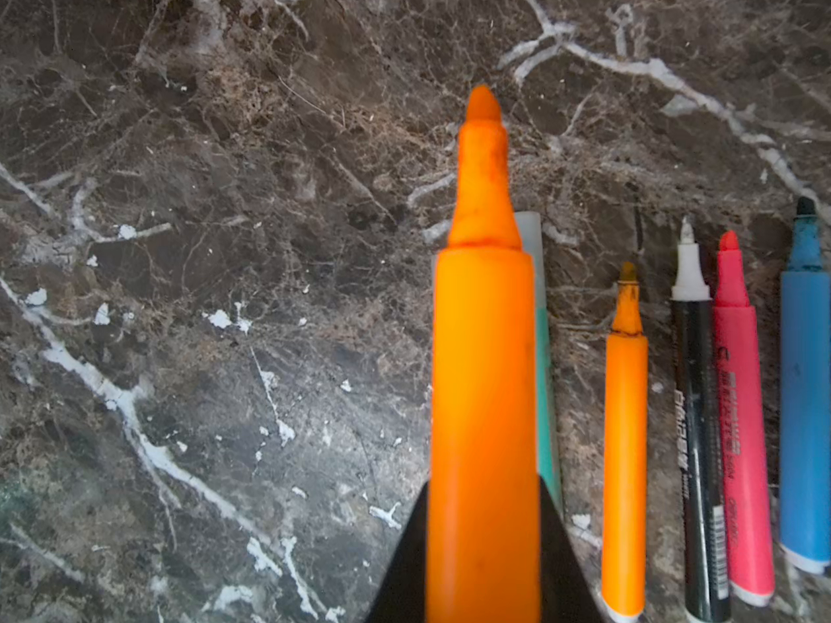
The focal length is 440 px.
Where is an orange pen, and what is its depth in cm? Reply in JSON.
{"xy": [483, 370], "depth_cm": 6.2}
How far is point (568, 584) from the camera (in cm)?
6.6
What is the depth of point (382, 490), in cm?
19.0
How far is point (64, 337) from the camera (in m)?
0.22
